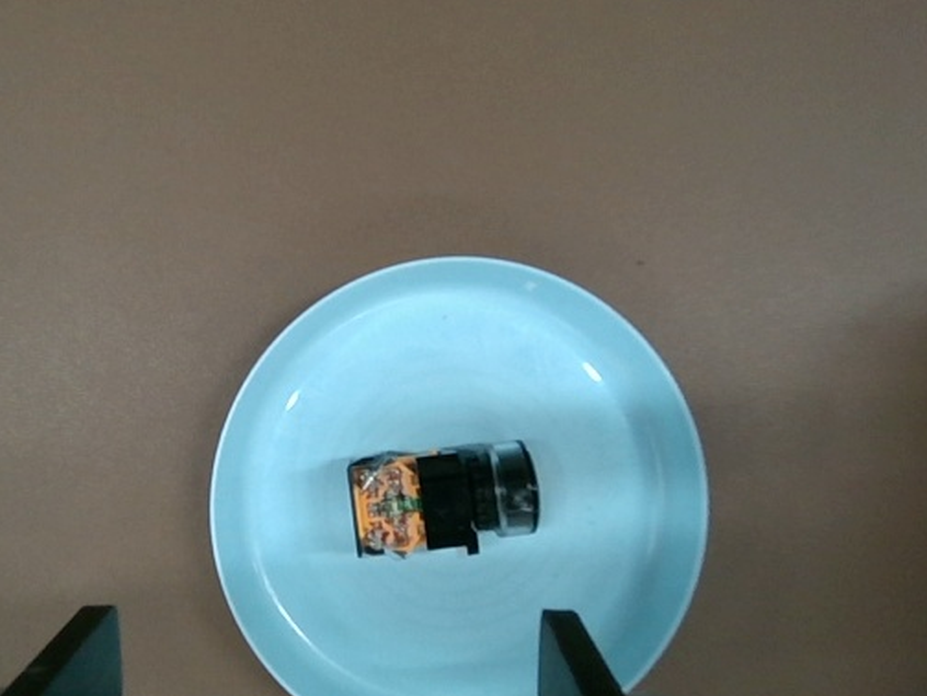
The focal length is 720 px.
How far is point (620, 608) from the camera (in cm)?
27.7
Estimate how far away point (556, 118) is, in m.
0.289
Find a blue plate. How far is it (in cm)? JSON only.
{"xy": [455, 350], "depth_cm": 28.1}
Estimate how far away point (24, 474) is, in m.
0.275
